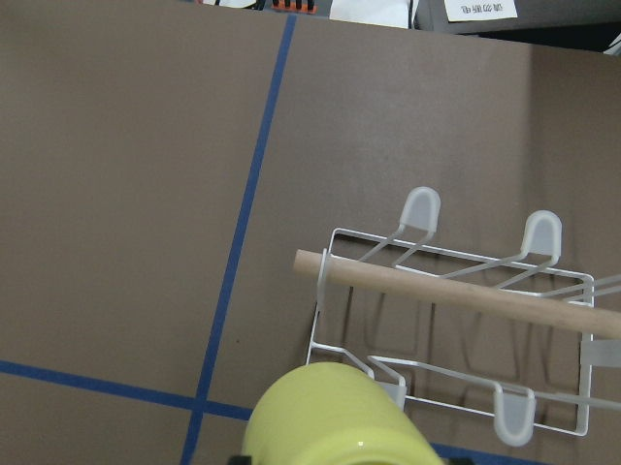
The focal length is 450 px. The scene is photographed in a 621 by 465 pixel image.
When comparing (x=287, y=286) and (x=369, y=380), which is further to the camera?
(x=287, y=286)

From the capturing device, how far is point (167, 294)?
1.323 feet

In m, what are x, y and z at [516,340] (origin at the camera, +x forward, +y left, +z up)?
(0.383, -0.175, -0.094)

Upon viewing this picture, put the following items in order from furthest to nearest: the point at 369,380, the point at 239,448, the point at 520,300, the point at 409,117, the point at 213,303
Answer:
the point at 409,117 → the point at 213,303 → the point at 239,448 → the point at 520,300 → the point at 369,380

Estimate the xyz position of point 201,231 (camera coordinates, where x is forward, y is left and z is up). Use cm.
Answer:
(41.9, 10.3, 0.0)

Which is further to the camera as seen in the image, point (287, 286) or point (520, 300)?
point (287, 286)

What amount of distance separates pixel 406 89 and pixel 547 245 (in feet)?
0.843

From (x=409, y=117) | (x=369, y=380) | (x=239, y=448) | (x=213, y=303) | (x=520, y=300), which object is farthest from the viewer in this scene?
(x=409, y=117)

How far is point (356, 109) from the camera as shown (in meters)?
0.448

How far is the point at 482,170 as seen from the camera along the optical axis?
0.427 m

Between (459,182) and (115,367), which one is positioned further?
(459,182)

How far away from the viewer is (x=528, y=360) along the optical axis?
1.244 ft

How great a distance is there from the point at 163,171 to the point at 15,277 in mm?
165

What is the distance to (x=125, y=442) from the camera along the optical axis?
0.371 meters

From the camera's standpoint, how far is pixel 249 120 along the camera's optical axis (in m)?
0.448

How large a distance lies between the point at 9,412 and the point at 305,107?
38.2 cm

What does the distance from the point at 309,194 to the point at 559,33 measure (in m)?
0.359

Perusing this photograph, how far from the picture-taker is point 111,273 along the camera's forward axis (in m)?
0.410

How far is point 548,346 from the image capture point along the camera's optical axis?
15.04 inches

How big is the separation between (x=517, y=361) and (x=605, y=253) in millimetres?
130

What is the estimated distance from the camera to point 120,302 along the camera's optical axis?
402 mm

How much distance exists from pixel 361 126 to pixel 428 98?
0.074 m

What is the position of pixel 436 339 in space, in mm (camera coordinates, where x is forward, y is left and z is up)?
(385, -107, -93)
